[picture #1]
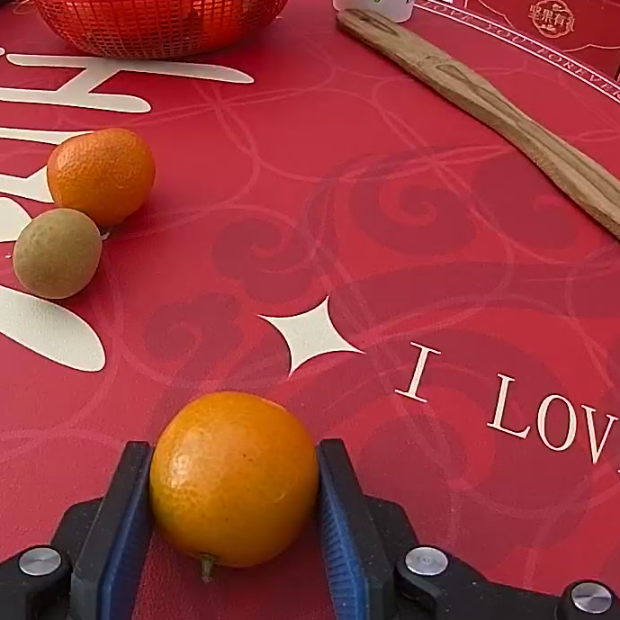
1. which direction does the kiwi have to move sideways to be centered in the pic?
right
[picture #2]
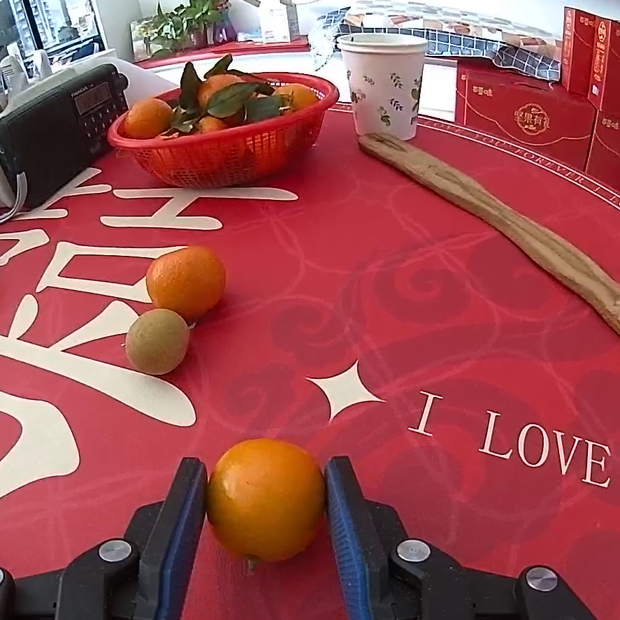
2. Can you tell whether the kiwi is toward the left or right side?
left
